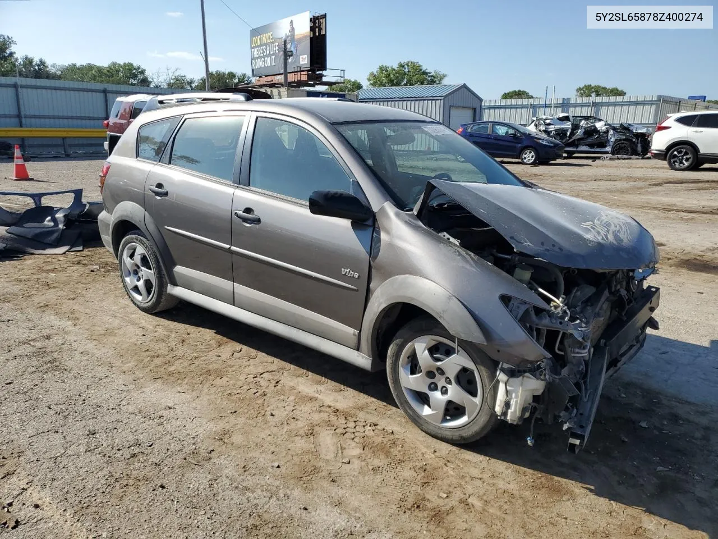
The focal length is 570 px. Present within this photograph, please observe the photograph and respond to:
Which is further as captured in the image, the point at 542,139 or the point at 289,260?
the point at 542,139

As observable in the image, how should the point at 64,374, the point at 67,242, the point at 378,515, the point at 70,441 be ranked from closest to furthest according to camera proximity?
the point at 378,515
the point at 70,441
the point at 64,374
the point at 67,242

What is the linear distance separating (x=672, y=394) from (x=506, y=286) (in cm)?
184

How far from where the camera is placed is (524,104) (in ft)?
117

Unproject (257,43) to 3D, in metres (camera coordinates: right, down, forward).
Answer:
(-7.68, -17.13, 43.00)

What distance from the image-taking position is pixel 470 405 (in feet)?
10.0

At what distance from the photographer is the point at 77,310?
5.17 metres

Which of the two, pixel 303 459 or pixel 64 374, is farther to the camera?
pixel 64 374

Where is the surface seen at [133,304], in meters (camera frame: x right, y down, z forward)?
(-2.09, 0.32, 5.26)

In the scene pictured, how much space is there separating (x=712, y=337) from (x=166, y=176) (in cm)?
471

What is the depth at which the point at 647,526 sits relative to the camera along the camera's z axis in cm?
264

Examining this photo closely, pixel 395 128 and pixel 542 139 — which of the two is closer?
pixel 395 128

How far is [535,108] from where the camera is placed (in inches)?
1388

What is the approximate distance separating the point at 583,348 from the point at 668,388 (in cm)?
144

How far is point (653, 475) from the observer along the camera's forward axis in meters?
3.00

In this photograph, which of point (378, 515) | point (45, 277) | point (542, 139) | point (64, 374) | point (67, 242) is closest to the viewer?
point (378, 515)

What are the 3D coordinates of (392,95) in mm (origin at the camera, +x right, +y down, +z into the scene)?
(2105, -10950, 35750)

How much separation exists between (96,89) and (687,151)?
25.9 meters

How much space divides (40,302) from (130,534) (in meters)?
3.63

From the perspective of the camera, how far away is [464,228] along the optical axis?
3.43m

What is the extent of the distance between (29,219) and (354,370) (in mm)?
5686

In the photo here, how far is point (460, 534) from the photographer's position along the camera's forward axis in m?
2.55

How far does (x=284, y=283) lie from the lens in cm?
379
